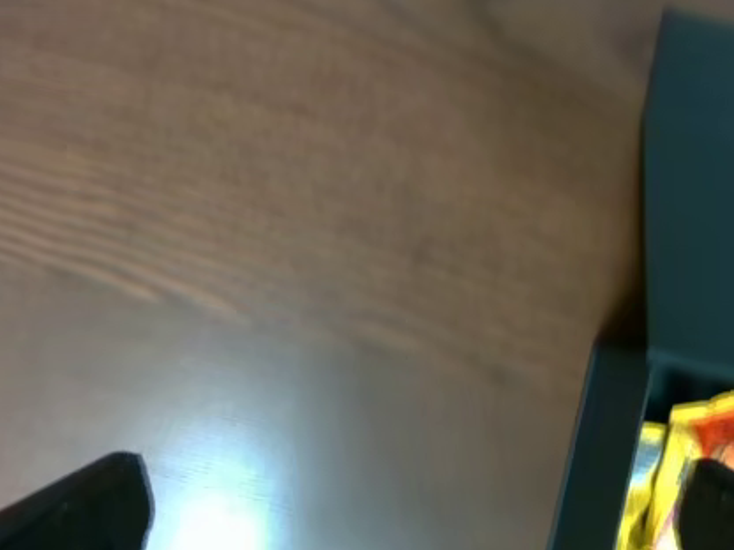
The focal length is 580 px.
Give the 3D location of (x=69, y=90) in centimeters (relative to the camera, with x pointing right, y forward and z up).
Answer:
(-19.6, 39.5, 12.2)

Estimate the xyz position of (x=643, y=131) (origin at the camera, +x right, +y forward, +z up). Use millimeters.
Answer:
(191, 382, 99)

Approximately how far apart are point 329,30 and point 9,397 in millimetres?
322

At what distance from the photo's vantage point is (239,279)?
0.389 m

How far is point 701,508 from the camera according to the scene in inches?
3.31

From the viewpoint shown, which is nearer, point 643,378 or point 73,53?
point 643,378

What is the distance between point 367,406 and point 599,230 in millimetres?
199

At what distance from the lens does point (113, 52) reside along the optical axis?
395mm

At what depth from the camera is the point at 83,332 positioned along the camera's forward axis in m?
0.390

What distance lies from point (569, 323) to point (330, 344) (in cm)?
16.2

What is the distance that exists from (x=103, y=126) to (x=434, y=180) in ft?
0.734

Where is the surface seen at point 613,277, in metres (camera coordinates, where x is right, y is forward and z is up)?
(0.170, 0.383, -0.002)

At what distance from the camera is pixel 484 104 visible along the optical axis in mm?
389

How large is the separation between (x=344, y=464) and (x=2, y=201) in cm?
28.5

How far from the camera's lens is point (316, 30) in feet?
1.289

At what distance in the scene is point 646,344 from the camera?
0.304 m

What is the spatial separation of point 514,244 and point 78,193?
29.3 centimetres

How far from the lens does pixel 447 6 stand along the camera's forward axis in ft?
1.285

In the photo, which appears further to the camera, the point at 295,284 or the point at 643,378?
the point at 295,284

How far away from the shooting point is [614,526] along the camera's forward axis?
11.72 inches
